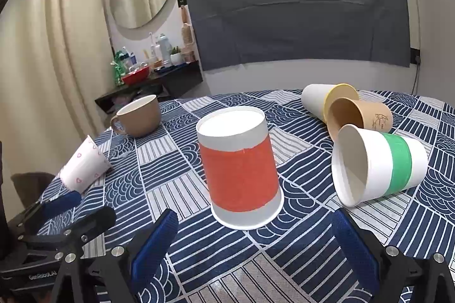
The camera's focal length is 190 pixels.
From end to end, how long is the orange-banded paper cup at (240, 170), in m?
0.109 m.

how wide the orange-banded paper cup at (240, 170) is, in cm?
5.7 cm.

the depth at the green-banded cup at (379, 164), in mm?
128 mm.

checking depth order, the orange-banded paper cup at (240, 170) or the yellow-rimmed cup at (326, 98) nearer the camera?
The orange-banded paper cup.

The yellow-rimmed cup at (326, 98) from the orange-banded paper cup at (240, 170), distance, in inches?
7.2 in.

